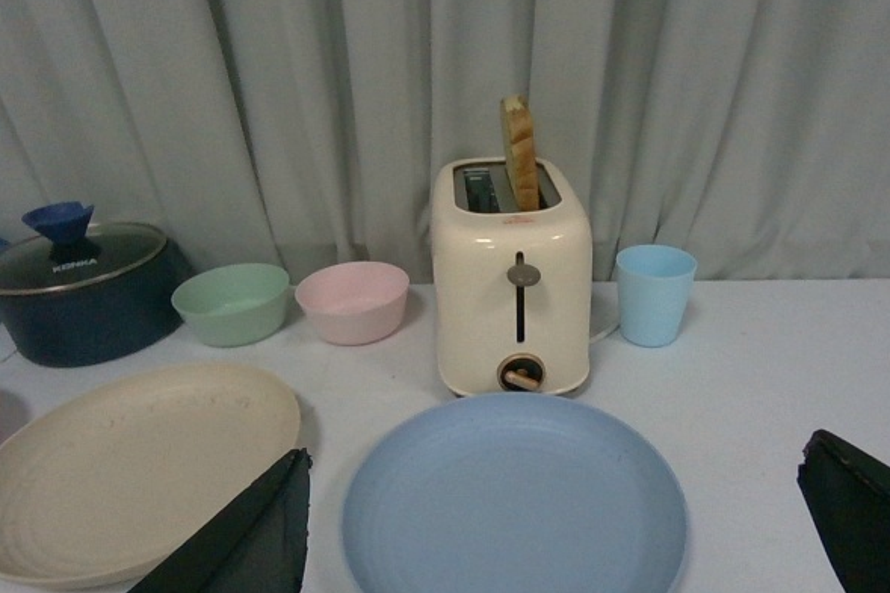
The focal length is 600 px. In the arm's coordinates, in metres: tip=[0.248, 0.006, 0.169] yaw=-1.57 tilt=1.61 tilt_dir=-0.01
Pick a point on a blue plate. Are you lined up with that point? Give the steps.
Blue plate: pixel (512, 522)
Going straight down, the gripper lands: below the picture
Error right in the picture ≈ 0.006 m
Error up in the picture ≈ 0.220 m
Picture right, in the arm's axes = (cos(yaw), sin(yaw)) = (cos(-1.57), sin(-1.57)) = (0.001, -1.000)
Picture up, in the arm's axes = (-sin(yaw), cos(yaw)) = (1.000, 0.001)
Move = error right · picture right + error up · picture up = 0.006 · (0.001, -1.000) + 0.220 · (1.000, 0.001) = (0.220, -0.006) m
New position = tip + move = (0.248, 0.006) + (0.220, -0.006) = (0.468, 0.000) m
Distance to move = √(0.220² + (-0.006)²) = 0.220 m
Lined up (within 0.02 m)? 0.220 ≥ 0.02, so no
